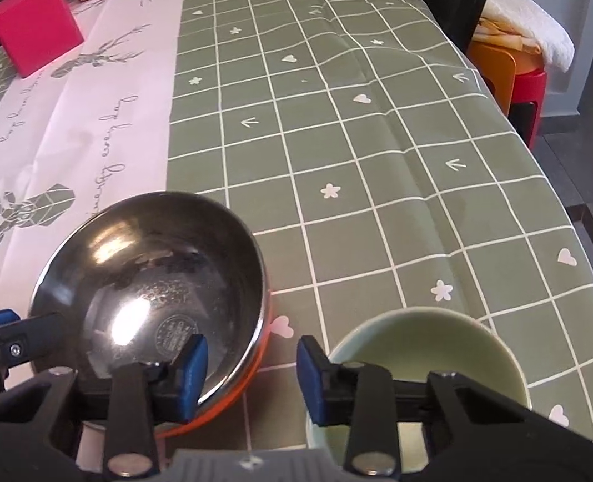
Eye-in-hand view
The z-distance from the camera to the spot at (571, 17) is 93.8 centimetres.
The photo places the spot at (423, 177) at a depth of 29.3 centimetres.
The real-world distance between the spot at (520, 392) and the spot at (93, 315) is approximately 20.8 centimetres.
Looking through the camera, the spot at (217, 327) is about 18.6 centimetres away.
Measured from the camera, the spot at (460, 224) sits behind the spot at (520, 392) by 11.2 centimetres.
